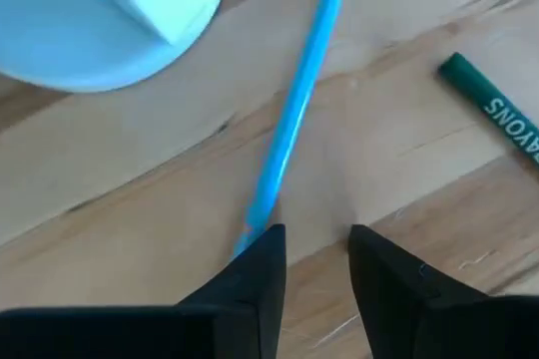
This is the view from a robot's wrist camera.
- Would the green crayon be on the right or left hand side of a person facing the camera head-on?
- left
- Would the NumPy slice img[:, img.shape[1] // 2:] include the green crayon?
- yes
